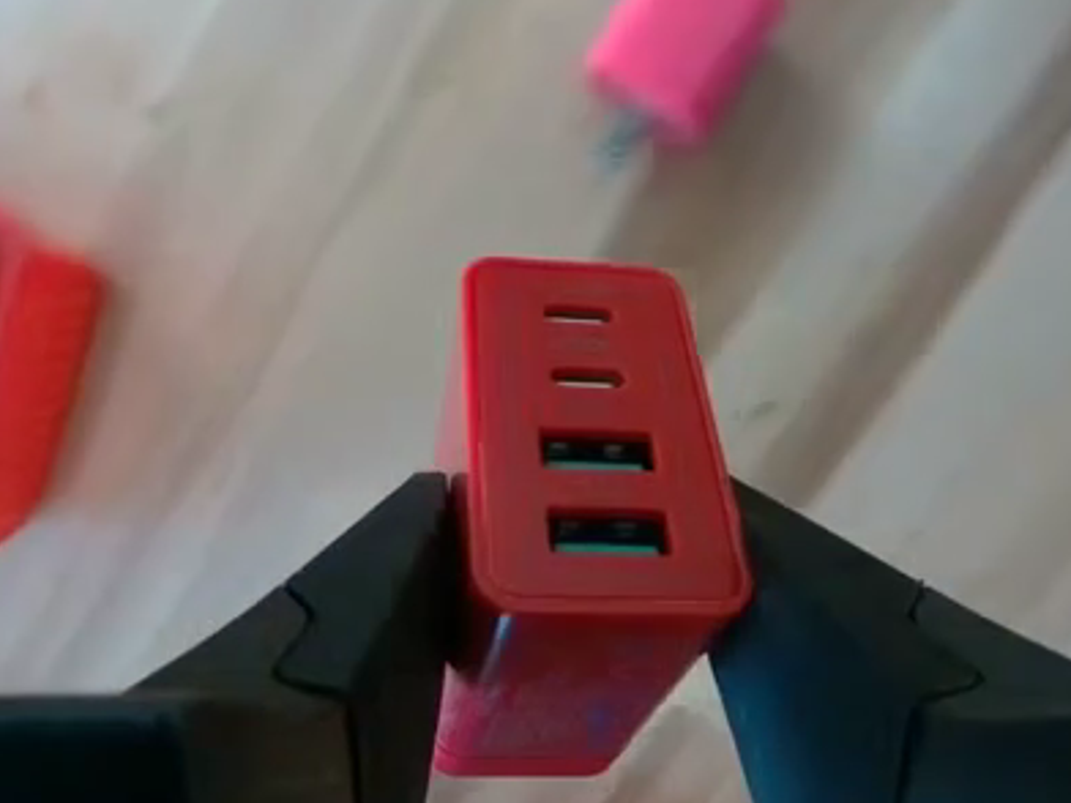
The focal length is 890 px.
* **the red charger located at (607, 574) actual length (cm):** 6.6
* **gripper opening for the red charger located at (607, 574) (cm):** 2.7
